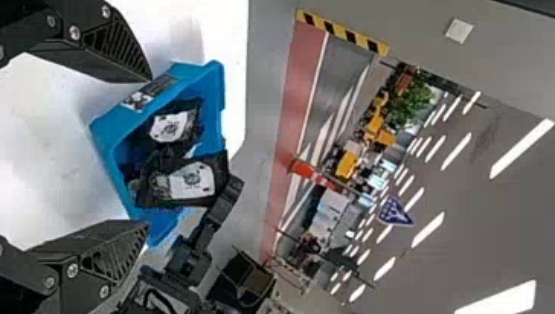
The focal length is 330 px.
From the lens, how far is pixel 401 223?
179.22 inches

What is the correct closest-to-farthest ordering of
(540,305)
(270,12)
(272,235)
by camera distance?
(270,12) < (540,305) < (272,235)

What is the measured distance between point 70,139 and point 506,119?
6.092 m

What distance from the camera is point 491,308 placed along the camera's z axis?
3434 mm

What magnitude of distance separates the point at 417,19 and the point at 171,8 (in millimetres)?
2190

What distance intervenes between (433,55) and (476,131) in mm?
4498

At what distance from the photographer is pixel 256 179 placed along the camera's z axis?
4073mm

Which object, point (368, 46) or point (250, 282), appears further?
point (250, 282)

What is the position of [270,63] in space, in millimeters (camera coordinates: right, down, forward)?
(-62, -798, 2790)

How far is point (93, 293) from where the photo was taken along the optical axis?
145 millimetres

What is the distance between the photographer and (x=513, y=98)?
2.245 m

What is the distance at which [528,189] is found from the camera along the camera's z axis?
397.6cm

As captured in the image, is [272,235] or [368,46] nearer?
[368,46]

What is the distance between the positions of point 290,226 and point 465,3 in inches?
241.81

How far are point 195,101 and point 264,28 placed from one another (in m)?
2.032

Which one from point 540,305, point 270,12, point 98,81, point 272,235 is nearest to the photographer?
point 98,81

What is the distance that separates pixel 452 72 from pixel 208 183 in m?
2.355

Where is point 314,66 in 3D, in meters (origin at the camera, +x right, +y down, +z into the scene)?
(0.427, -1.055, 3.833)

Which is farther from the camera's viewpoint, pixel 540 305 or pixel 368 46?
pixel 540 305

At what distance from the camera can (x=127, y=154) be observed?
0.530 meters

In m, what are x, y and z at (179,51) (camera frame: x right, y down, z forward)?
(-0.161, -0.173, 0.527)

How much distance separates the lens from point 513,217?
3.997 metres

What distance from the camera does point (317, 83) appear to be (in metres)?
4.289
